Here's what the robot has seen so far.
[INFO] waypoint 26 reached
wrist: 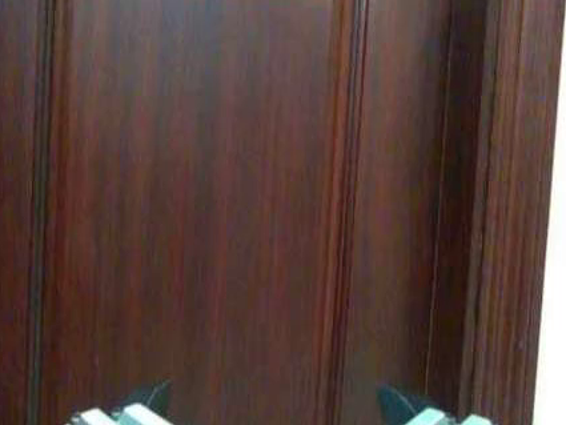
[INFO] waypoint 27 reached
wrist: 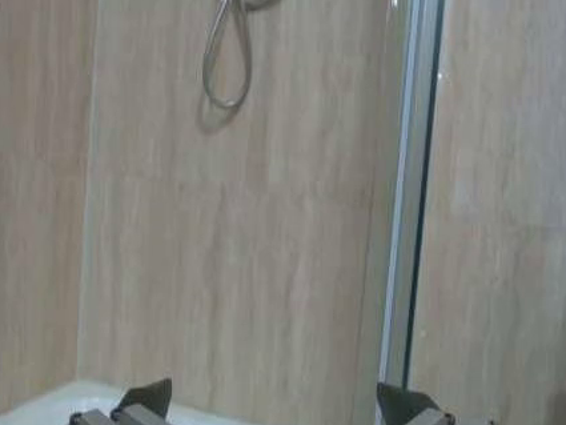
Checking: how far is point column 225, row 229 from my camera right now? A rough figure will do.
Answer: around 104 cm
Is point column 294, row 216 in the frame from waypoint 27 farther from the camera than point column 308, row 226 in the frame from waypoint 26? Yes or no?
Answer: yes
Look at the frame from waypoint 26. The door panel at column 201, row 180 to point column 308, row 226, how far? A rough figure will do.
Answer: around 15 cm
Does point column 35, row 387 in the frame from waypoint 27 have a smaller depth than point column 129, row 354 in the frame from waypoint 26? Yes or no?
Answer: no
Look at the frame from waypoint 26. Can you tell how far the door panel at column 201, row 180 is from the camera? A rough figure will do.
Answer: around 59 cm
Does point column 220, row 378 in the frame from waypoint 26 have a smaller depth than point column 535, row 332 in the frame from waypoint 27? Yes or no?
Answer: yes
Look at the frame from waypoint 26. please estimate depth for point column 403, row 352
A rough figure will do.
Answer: around 60 cm
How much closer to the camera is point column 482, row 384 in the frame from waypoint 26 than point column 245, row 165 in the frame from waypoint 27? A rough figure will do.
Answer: 56 cm
